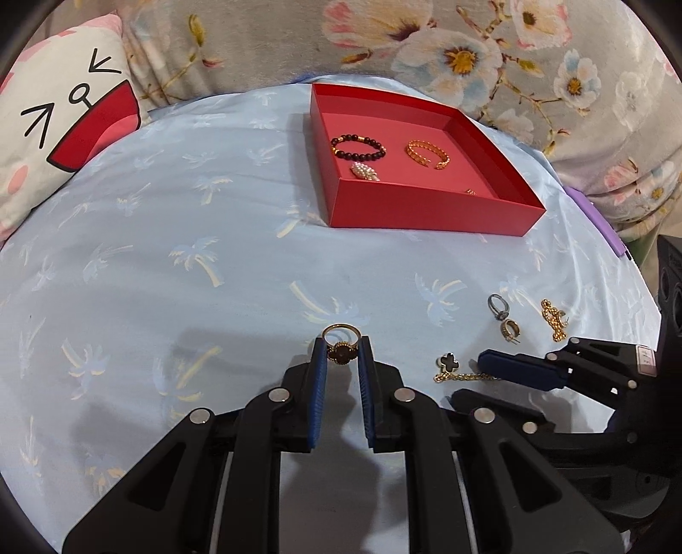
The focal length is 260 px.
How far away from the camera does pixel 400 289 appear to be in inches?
6.95

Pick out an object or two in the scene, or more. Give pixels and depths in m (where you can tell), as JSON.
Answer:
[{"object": "gold ring", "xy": [341, 347]}, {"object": "blue cloth", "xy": [171, 264], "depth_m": 0.154}, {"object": "beaded bracelet", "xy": [358, 147]}, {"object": "red box", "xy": [426, 213], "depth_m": 0.206}]

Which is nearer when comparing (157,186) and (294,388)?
(294,388)

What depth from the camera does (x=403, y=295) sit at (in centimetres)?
17.3

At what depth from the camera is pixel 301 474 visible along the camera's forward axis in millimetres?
95

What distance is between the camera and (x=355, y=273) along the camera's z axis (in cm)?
17.8

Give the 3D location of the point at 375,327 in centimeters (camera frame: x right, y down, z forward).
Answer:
(2.1, 3.1, 15.4)

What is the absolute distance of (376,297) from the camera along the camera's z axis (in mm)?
168

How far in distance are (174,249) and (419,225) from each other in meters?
0.199

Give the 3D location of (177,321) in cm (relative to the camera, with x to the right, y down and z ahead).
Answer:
(-9.6, 2.6, 13.1)

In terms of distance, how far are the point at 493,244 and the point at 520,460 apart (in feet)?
0.767

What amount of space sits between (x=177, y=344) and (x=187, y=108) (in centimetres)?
41.3

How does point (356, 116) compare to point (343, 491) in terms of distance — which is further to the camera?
point (356, 116)

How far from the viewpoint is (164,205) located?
191 millimetres

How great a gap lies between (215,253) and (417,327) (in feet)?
0.476

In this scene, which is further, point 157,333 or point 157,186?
point 157,186

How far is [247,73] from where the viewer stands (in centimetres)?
34.3

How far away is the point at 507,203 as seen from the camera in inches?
8.07
